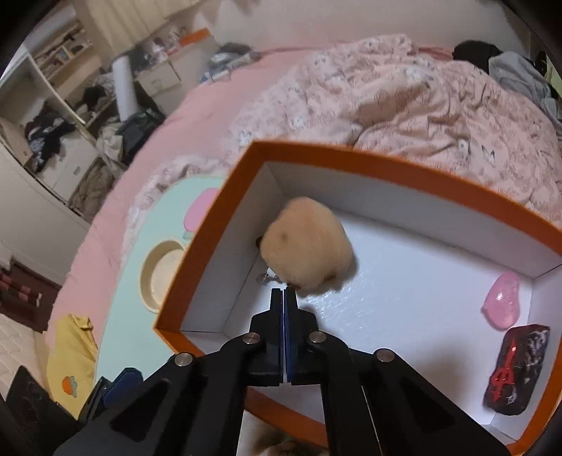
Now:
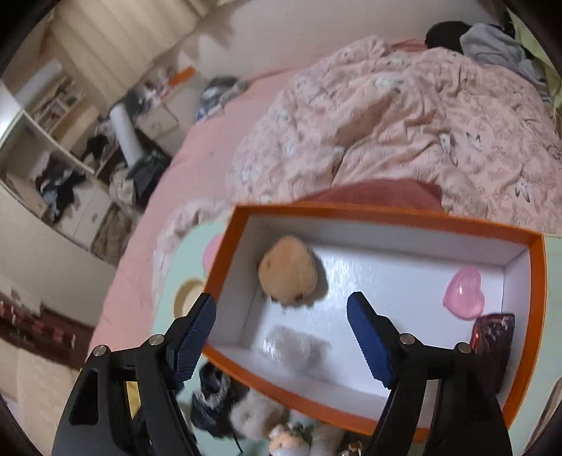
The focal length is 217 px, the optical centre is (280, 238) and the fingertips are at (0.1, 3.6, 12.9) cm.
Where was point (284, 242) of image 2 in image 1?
[300, 205]
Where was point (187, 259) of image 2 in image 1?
[166, 217]
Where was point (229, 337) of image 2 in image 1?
[211, 321]
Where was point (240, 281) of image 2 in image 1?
[235, 250]
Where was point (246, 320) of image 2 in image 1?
[235, 301]
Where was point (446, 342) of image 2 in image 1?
[478, 351]
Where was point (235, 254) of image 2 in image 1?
[237, 211]
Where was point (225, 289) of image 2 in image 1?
[216, 256]
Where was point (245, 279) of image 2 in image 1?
[241, 248]
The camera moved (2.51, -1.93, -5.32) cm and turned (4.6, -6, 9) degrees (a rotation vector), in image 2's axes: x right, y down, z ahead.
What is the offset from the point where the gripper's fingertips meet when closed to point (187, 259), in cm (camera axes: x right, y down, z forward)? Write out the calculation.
In image 1: (166, 217)
Lens distortion: too large to triangulate
Depth by eye: about 29.2 cm
Right of the camera: about -13.5 cm
Down from the camera: about 3.0 cm
From the fingertips = (right, down, depth) - fingertips = (-13.5, 3.0, 29.2) - (0.1, 3.6, 12.9) = (-13.6, -0.6, 16.3) cm
Is that point where the fingertips would close? no
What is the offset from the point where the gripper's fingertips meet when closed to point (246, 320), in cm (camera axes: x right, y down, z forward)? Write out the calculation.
In image 1: (235, 301)
Lens distortion: small
Without the rotation = (235, 301) rotated by (-4.6, 6, -9) degrees = (269, 324)
Disparity in x = 269 - 246 = 23 px
Pixels from centre = 269 - 280 = -11 px
Depth = (focal length * move right - pixels from centre * move ahead) / disparity = (217 * 2.51 - (-11) * (-5.32)) / 23 = (544.67 - 58.52) / 23 = 486.15 / 23 = 21.1 cm
Right of the camera: about -3.6 cm
Down from the camera: about 8.5 cm
From the fingertips = (right, down, depth) - fingertips = (-3.6, 8.5, 21.1) - (0.1, 3.6, 12.9) = (-3.7, 4.9, 8.2) cm
Is that point where the fingertips would close? no
